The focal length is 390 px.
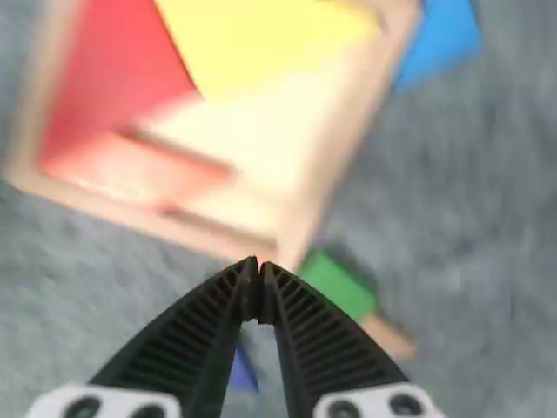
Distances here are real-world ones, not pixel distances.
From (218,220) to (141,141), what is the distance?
45 millimetres

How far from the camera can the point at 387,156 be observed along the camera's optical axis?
0.164 m

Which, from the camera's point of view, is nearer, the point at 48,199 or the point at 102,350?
the point at 48,199

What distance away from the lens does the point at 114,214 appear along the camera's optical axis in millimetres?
165

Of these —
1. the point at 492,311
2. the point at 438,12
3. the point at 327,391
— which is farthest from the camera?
the point at 492,311

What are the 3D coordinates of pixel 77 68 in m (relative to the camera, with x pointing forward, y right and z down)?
(0.148, -0.073, -0.050)

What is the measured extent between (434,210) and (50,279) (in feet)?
0.578

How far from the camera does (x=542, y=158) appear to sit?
0.163 metres

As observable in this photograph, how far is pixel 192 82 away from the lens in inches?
5.90

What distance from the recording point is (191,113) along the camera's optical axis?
0.158 m

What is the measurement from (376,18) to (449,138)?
5.6 cm

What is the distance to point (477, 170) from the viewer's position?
0.541 ft

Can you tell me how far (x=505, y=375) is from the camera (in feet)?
0.647

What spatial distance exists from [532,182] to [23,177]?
0.210m

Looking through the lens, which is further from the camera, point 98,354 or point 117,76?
point 98,354

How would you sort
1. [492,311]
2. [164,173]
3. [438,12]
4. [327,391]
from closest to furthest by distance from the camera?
[327,391] → [438,12] → [164,173] → [492,311]

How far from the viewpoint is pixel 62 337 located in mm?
193

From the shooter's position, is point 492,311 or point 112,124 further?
point 492,311

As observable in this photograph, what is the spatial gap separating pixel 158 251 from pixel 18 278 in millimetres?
68

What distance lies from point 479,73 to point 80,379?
0.754 feet

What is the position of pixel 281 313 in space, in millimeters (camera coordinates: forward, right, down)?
(100, 2, 28)

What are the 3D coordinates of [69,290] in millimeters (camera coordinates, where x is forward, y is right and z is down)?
(185, -95, 40)

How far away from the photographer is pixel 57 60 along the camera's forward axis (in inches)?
5.80
